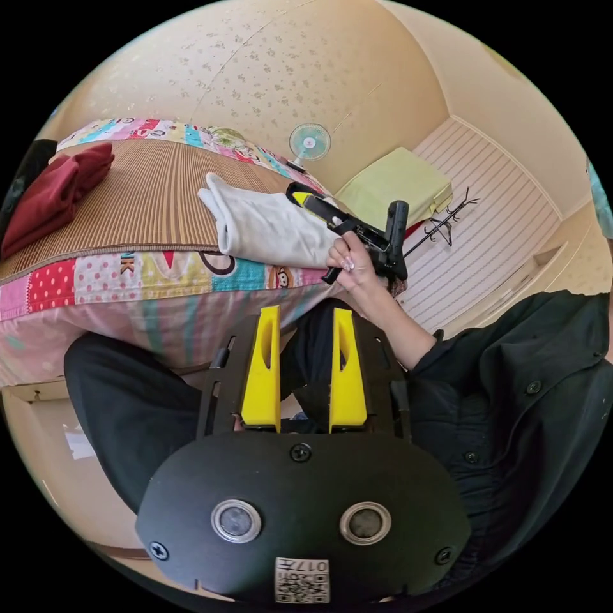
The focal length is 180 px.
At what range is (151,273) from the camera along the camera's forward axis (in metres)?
0.203

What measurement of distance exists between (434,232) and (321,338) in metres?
2.162

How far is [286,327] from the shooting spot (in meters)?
0.578

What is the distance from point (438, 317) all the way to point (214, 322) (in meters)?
2.610

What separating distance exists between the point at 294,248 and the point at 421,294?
2396 millimetres

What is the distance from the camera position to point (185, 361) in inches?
15.54

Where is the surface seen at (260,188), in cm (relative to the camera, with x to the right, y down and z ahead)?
(-19.3, -50.0, 61.1)

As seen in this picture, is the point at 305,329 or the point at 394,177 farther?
the point at 394,177

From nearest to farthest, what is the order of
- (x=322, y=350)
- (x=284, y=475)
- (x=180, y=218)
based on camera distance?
1. (x=284, y=475)
2. (x=180, y=218)
3. (x=322, y=350)

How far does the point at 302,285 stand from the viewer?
0.440 metres

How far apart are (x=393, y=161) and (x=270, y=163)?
176.8 centimetres

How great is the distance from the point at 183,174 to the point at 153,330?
469 mm

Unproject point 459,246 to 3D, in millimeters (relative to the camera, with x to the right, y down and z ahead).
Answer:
(1901, -843, 1724)

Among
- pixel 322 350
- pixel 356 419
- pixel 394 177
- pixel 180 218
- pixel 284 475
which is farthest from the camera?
pixel 394 177

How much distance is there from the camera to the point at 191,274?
25.0 cm

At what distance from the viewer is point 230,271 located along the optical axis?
300mm

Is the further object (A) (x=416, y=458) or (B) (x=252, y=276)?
(B) (x=252, y=276)

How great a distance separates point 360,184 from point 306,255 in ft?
7.425

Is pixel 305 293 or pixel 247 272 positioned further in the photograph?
pixel 305 293

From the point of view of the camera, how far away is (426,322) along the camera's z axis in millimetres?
2199

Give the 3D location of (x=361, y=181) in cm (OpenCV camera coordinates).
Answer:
(68.1, -172.9, 193.9)

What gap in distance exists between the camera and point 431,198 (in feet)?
5.113

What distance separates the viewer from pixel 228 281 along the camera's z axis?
301 millimetres
